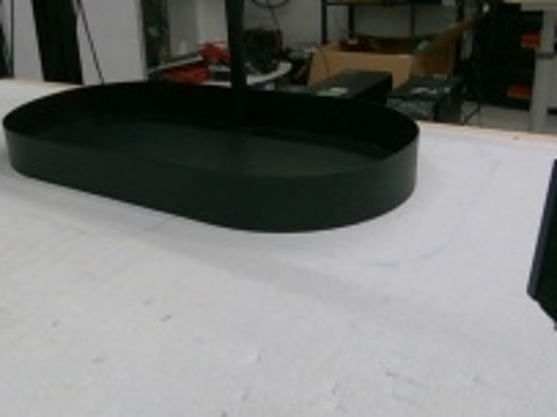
Q1. Which of point x=209, y=319 and point x=325, y=157 is at the front, depth-wise?
A1. The nearer one is point x=209, y=319.

Q2. Quick one: depth of point x=119, y=67?
A2. It's about 209.7 cm away.

Q3. At what distance from the camera does point x=209, y=204 appear?
A3. Its depth is about 30.5 cm.

Q4. From this vantage point, how far off is point x=341, y=275?
A4. Close to 26.3 cm.

Q5. What's nearer the camera in this picture, point x=503, y=23 or point x=185, y=113?
A5. Closer: point x=185, y=113

